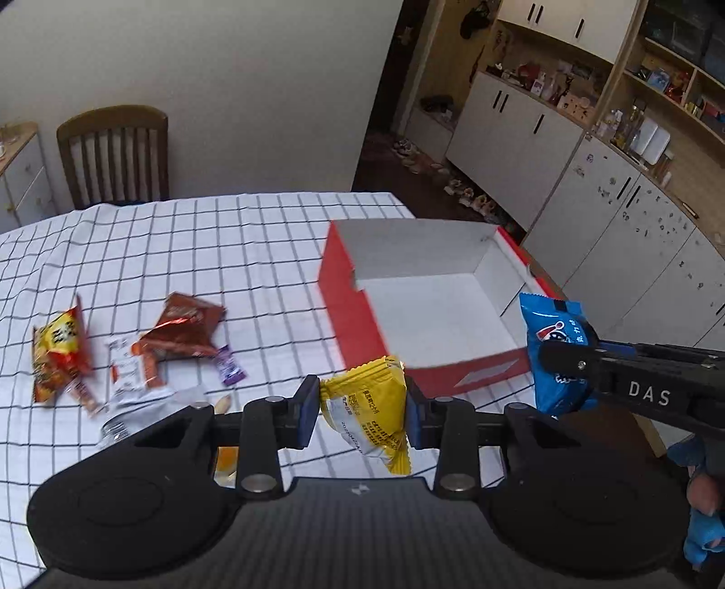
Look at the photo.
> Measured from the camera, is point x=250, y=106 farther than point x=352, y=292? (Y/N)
Y
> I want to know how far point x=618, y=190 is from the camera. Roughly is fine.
52 inches
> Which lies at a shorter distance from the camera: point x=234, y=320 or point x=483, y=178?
Point x=234, y=320
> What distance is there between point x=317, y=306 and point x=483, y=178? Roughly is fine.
85 inches
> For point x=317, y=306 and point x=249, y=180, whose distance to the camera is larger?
Point x=249, y=180
